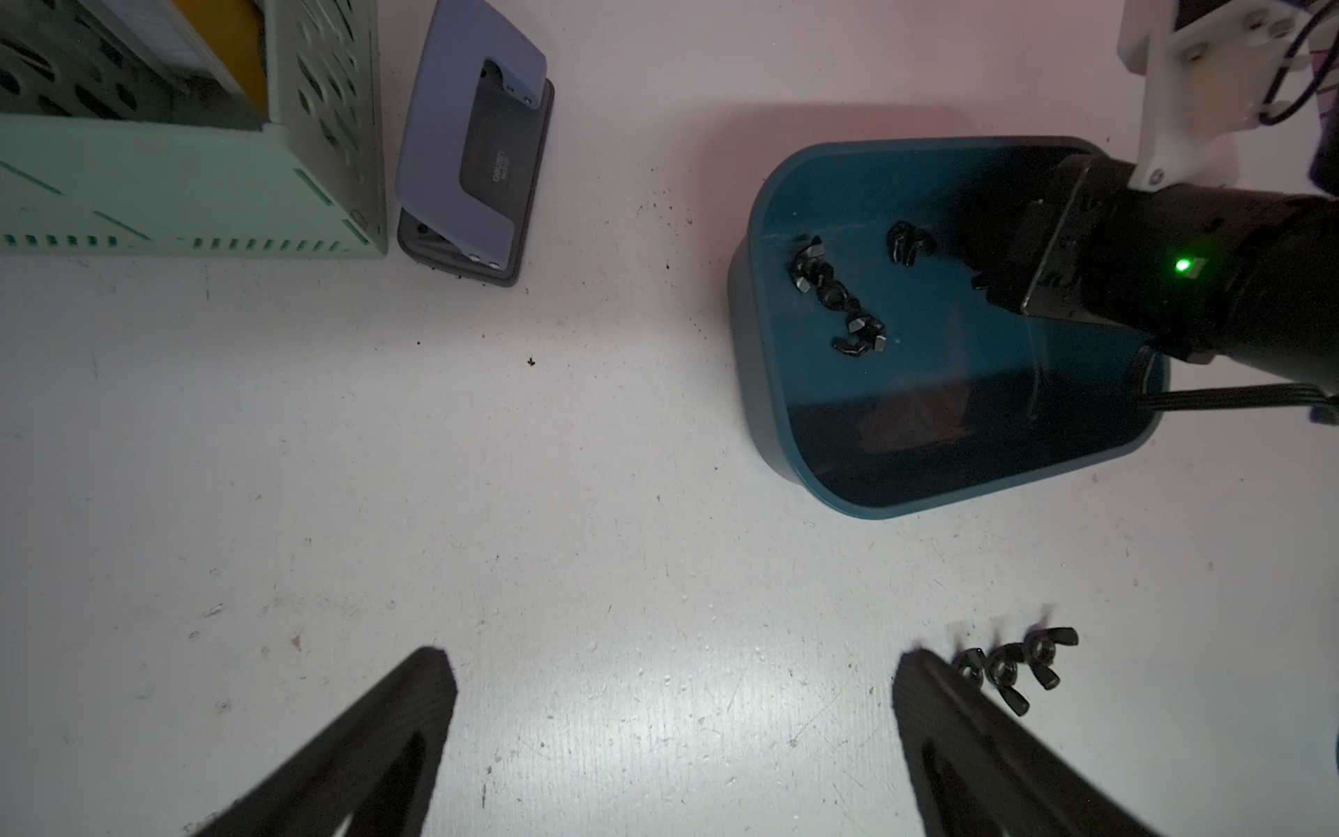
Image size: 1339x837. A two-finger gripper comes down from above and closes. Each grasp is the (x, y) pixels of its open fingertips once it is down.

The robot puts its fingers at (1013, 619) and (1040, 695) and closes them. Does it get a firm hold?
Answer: Yes

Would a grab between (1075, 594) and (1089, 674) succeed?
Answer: No

